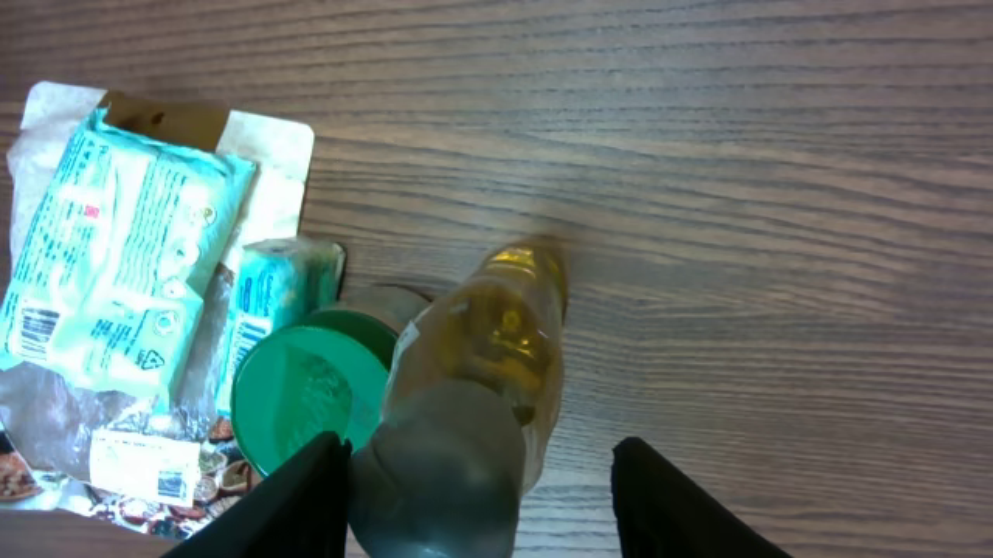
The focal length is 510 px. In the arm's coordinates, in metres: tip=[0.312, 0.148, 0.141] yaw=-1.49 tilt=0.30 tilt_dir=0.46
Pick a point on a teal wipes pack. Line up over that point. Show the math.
Teal wipes pack: pixel (135, 214)
Going straight down, the gripper lands at: (491, 461)
Error right in the image ≈ -0.174 m
Error up in the image ≈ 0.042 m
Image right, in the arm's axes = (cos(yaw), sin(yaw)) = (cos(-1.49), sin(-1.49)) = (0.081, -0.997)
Image up, in the arm's axes = (-sin(yaw), cos(yaw)) = (0.997, 0.081)
Move = error right * image right + error up * image up = -0.174 * (0.081, -0.997) + 0.042 * (0.997, 0.081) = (0.028, 0.177) m
Target = tip + move = (0.312, 0.148) + (0.028, 0.177) = (0.340, 0.325) m
Distance to move = sqrt(0.028^2 + 0.177^2) = 0.179 m
Lined up to begin with (within 0.02 m)? 0.179 >= 0.02, so no
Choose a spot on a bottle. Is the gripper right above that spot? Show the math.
Bottle: pixel (446, 467)
Going straight down, the gripper lands at: (491, 461)
Error right in the image ≈ -0.005 m
Error up in the image ≈ 0.006 m
Image right, in the arm's axes = (cos(yaw), sin(yaw)) = (cos(-1.49), sin(-1.49)) = (0.081, -0.997)
Image up, in the arm's axes = (-sin(yaw), cos(yaw)) = (0.997, 0.081)
Move = error right * image right + error up * image up = -0.005 * (0.081, -0.997) + 0.006 * (0.997, 0.081) = (0.006, 0.005) m
Target = tip + move = (0.312, 0.148) + (0.006, 0.005) = (0.318, 0.153) m
Distance to move = sqrt(0.006^2 + 0.005^2) = 0.008 m
Lined up (within 0.02 m)? 0.008 < 0.02, so yes
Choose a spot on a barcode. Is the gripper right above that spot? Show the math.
Barcode: pixel (39, 318)
Going straight down, the gripper lands at: (491, 461)
Error right in the image ≈ -0.212 m
Error up in the image ≈ -0.003 m
Image right, in the arm's axes = (cos(yaw), sin(yaw)) = (cos(-1.49), sin(-1.49)) = (0.081, -0.997)
Image up, in the arm's axes = (-sin(yaw), cos(yaw)) = (0.997, 0.081)
Move = error right * image right + error up * image up = -0.212 * (0.081, -0.997) + (-0.003) * (0.997, 0.081) = (-0.020, 0.211) m
Target = tip + move = (0.312, 0.148) + (-0.020, 0.211) = (0.292, 0.359) m
Distance to move = sqrt((-0.020)^2 + 0.211^2) = 0.212 m
Lined up (within 0.02 m)? 0.212 >= 0.02, so no
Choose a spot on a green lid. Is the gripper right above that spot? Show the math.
Green lid: pixel (307, 389)
Going straight down, the gripper lands at: (491, 461)
Error right in the image ≈ -0.072 m
Error up in the image ≈ -0.016 m (as if seen from straight overhead; perspective puts the point's pixel above the landing spot)
Image right, in the arm's axes = (cos(yaw), sin(yaw)) = (cos(-1.49), sin(-1.49)) = (0.081, -0.997)
Image up, in the arm's axes = (-sin(yaw), cos(yaw)) = (0.997, 0.081)
Move = error right * image right + error up * image up = -0.072 * (0.081, -0.997) + (-0.016) * (0.997, 0.081) = (-0.022, 0.070) m
Target = tip + move = (0.312, 0.148) + (-0.022, 0.070) = (0.290, 0.218) m
Distance to move = sqrt((-0.022)^2 + 0.070^2) = 0.073 m
Lined up (within 0.02 m)? 0.073 >= 0.02, so no
